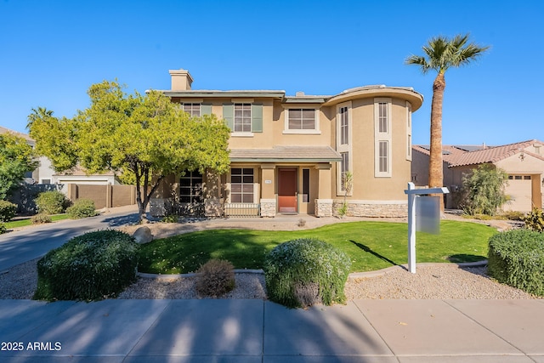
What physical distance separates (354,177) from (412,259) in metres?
9.68

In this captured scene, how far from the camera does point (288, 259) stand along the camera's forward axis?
15.1 feet

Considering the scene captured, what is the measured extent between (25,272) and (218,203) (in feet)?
32.1

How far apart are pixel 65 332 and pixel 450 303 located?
5960 millimetres

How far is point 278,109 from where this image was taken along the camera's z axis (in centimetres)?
1661

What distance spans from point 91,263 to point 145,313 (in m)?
1.39

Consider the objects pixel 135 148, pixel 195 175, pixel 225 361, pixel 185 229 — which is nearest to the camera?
pixel 225 361

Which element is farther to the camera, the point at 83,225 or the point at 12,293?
the point at 83,225

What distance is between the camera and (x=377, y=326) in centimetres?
391

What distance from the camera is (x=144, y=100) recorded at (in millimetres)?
11586

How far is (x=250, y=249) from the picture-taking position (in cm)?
810

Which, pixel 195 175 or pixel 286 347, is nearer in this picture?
pixel 286 347

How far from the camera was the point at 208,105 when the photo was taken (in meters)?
16.0

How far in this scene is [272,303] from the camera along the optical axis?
4621 millimetres

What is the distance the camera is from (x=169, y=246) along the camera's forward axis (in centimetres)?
864

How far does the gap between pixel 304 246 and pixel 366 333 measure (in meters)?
1.63

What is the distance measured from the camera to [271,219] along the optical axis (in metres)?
14.7

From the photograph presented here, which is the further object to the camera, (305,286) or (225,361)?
(305,286)

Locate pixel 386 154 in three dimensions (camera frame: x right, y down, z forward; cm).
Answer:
(625, -149, 1499)

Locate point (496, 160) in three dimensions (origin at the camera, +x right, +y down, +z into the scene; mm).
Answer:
(14800, -1399, 18062)

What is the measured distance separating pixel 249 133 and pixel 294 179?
12.8 ft

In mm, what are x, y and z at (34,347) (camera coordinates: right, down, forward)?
(-2992, 2087, 3455)

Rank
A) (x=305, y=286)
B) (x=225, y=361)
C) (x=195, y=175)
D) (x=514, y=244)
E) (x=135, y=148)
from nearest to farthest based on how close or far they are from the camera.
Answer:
(x=225, y=361), (x=305, y=286), (x=514, y=244), (x=135, y=148), (x=195, y=175)
